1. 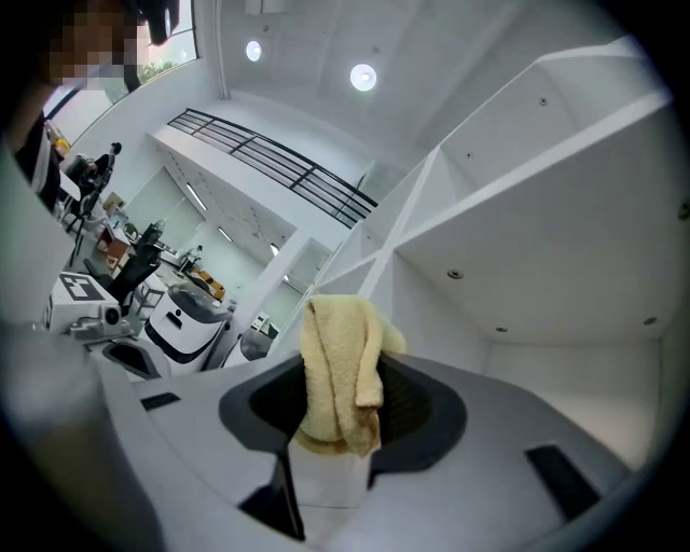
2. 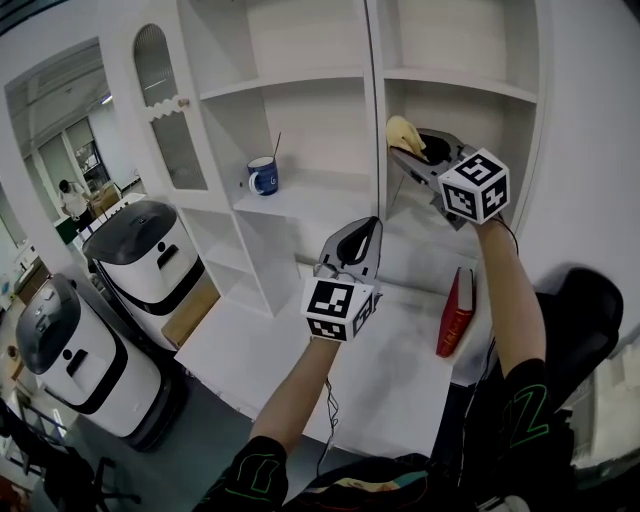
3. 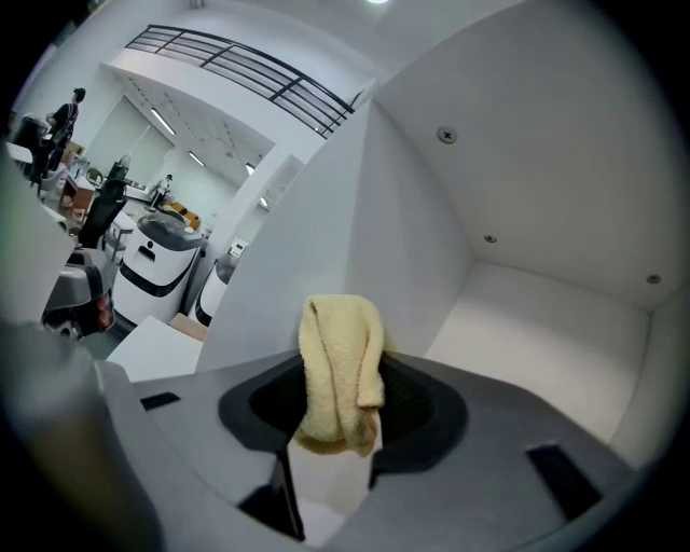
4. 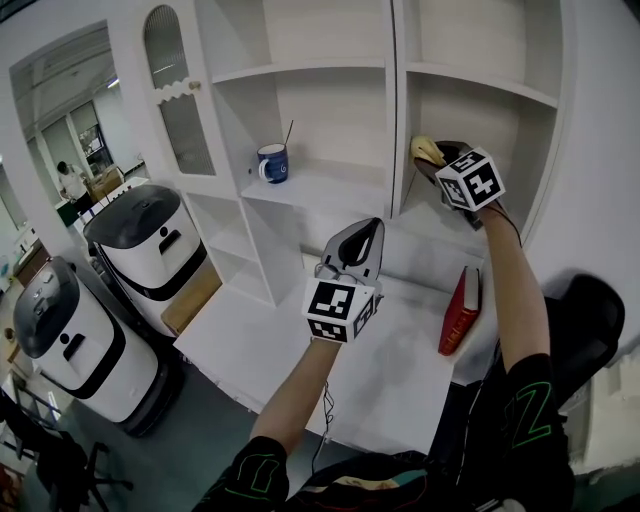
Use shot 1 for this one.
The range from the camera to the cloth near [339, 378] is 0.3 ft.
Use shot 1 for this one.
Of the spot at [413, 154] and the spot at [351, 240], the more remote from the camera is the spot at [413, 154].
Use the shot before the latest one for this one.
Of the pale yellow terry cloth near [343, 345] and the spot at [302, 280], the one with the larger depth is the spot at [302, 280].
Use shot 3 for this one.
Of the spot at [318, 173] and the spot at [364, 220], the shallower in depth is the spot at [318, 173].
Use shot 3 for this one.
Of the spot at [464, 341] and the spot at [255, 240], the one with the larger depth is the spot at [464, 341].
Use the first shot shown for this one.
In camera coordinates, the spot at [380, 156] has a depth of 10.4 ft.
